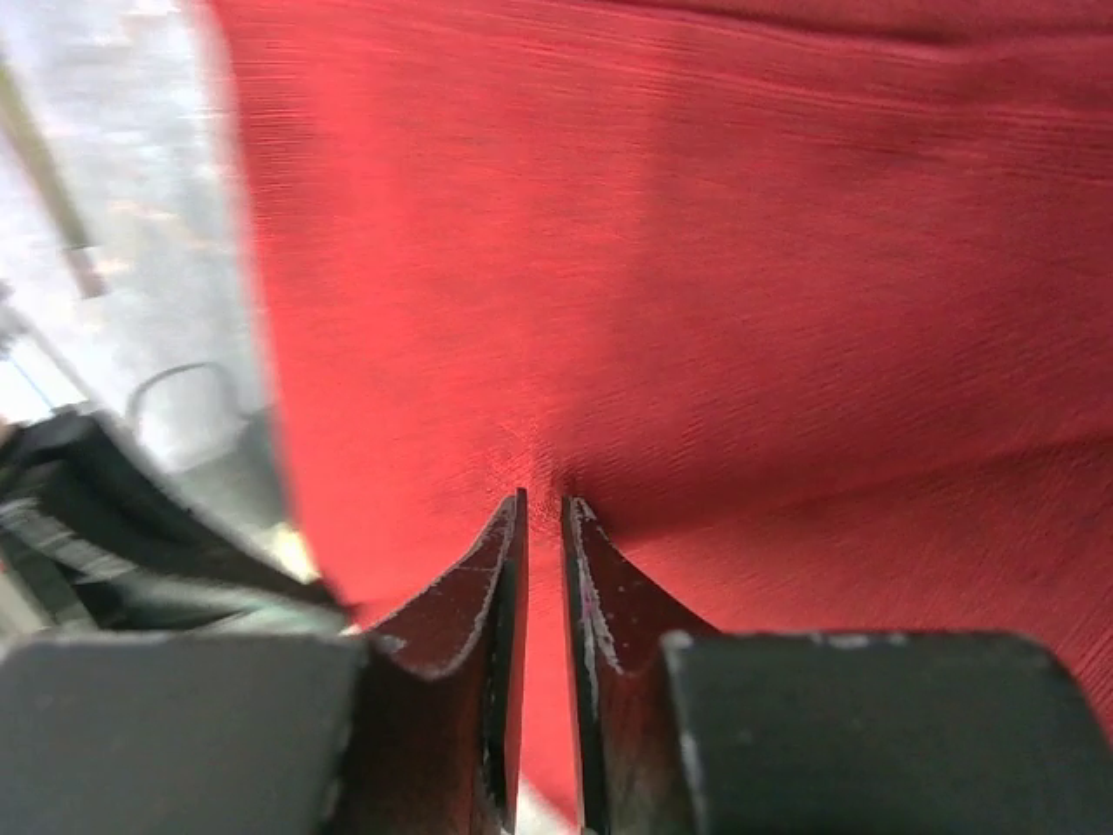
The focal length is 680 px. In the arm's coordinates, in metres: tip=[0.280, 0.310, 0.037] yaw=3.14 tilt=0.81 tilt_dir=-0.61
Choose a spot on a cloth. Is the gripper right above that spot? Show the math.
Cloth: at (743, 273)
Going straight down, the gripper lands at: (592, 483)
Offset right in the picture ≈ 0.031 m
Offset up in the picture ≈ 0.054 m
Picture right, in the arm's axes = (cos(yaw), sin(yaw)) = (cos(3.14), sin(3.14)) = (-1.000, 0.002)
Picture up, in the arm's axes = (-sin(yaw), cos(yaw)) = (-0.002, -1.000)
Move = offset right * picture right + offset up * picture up = 0.031 * (-1.000, 0.002) + 0.054 * (-0.002, -1.000) = (-0.031, -0.054) m
New position = tip + move = (0.280, 0.310) + (-0.031, -0.054) = (0.249, 0.256) m
Distance to move = sqrt((-0.031)^2 + (-0.054)^2) = 0.062 m
Lined up (within 0.02 m)? 0.062 >= 0.02, so no
